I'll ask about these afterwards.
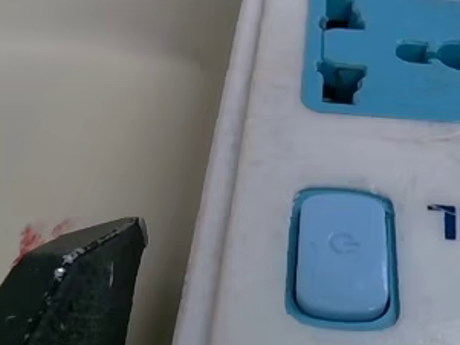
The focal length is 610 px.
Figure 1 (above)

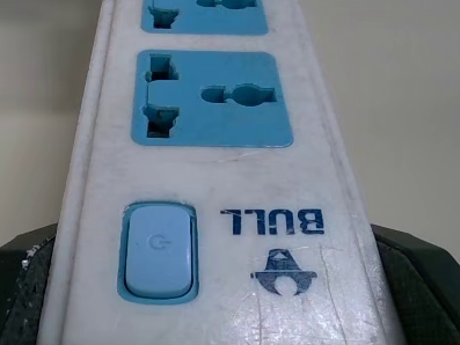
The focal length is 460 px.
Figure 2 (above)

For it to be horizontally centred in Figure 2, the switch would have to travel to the right.
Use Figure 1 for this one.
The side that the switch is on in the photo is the right.
